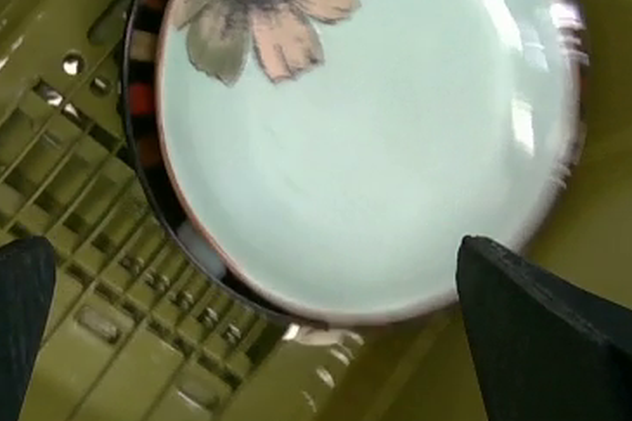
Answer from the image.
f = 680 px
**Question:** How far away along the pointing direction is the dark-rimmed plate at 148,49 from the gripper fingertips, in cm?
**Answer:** 13.1 cm

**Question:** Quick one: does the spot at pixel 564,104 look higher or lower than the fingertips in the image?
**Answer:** higher

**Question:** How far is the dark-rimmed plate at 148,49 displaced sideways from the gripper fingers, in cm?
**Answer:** left 4.7 cm

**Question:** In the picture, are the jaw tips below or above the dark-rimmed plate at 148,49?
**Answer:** below

